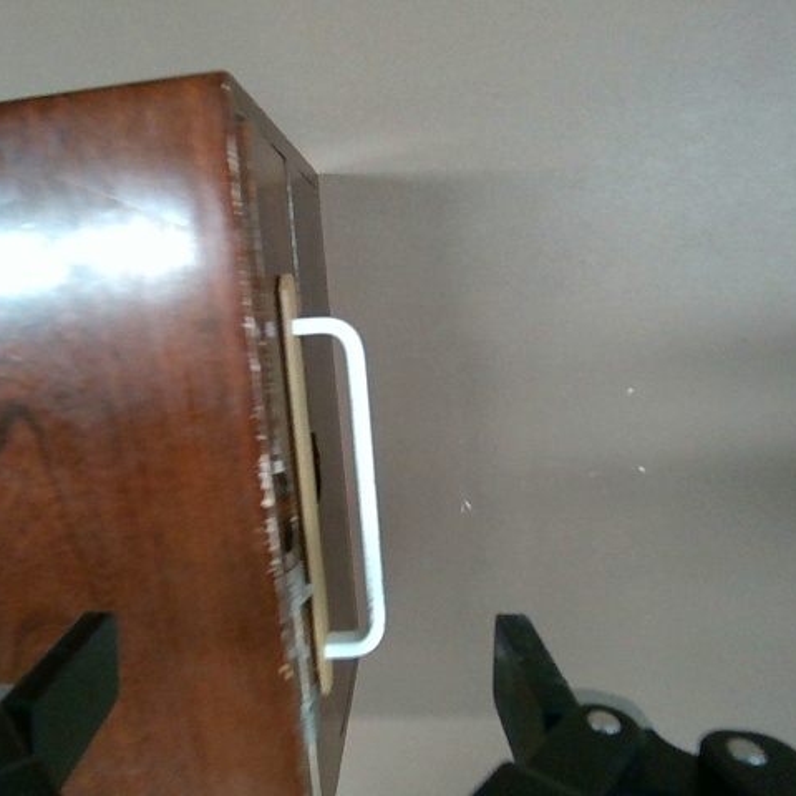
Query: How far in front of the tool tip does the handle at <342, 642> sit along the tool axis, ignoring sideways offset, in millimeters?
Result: 133 millimeters along the approach axis.
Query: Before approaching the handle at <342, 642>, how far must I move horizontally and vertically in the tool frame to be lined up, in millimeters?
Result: You'd move 9 millimeters right and 61 millimeters down.
